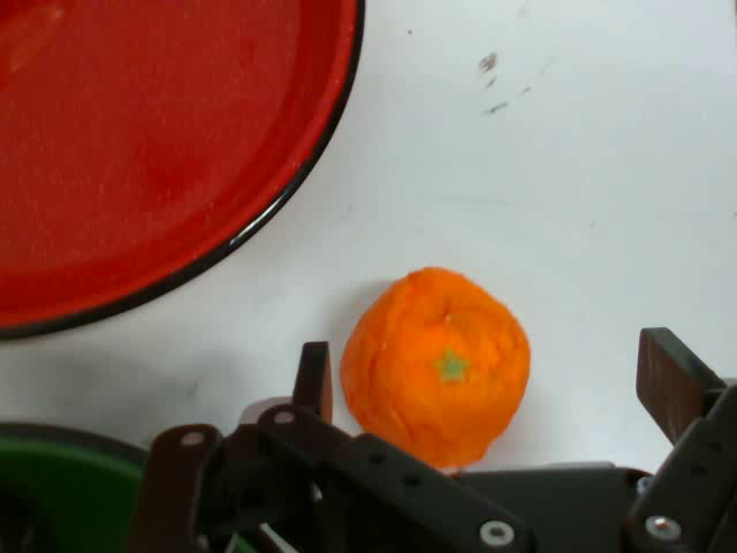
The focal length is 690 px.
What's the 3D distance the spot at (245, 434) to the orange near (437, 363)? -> The orange near (437, 363) lies at a distance from the spot at (245, 434) of about 8 cm.
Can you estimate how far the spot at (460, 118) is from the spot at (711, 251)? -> The straight-line distance between the spot at (711, 251) and the spot at (460, 118) is 11 cm.
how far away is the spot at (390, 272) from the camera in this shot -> In this image, the depth of the spot at (390, 272) is roughly 25 cm.
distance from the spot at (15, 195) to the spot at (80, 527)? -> The estimated distance from the spot at (80, 527) to the spot at (15, 195) is 11 cm.
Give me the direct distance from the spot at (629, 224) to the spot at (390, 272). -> Taking depth into account, the spot at (629, 224) and the spot at (390, 272) are 9 cm apart.
